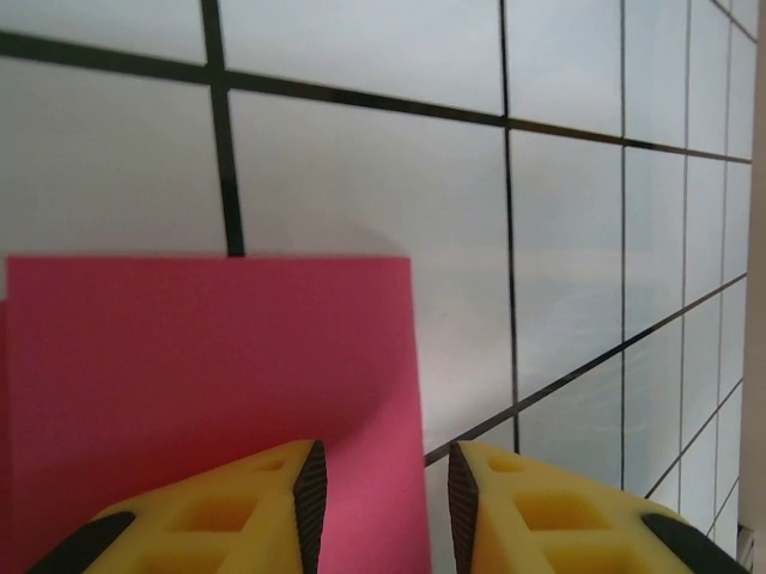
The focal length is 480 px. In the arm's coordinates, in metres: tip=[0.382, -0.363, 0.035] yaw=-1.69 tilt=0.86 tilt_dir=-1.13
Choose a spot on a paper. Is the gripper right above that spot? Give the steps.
Paper: pixel (158, 371)
Where the gripper would land: (320, 434)
Gap right in the image ≈ -0.036 m
Gap up in the image ≈ 0.020 m
Image right, in the arm's axes = (cos(yaw), sin(yaw)) = (cos(-1.69), sin(-1.69)) = (-0.119, -0.993)
Image up, in the arm's axes = (-sin(yaw), cos(yaw)) = (0.993, -0.119)
Move = gap right * image right + gap up * image up = -0.036 * (-0.119, -0.993) + 0.020 * (0.993, -0.119) = (0.024, 0.033) m
Goal = tip + move = (0.382, -0.363) + (0.024, 0.033) = (0.406, -0.330) m
Distance to move = sqrt(0.024^2 + 0.033^2) = 0.041 m
Lined up (within 0.02 m)? 0.041 >= 0.02, so no
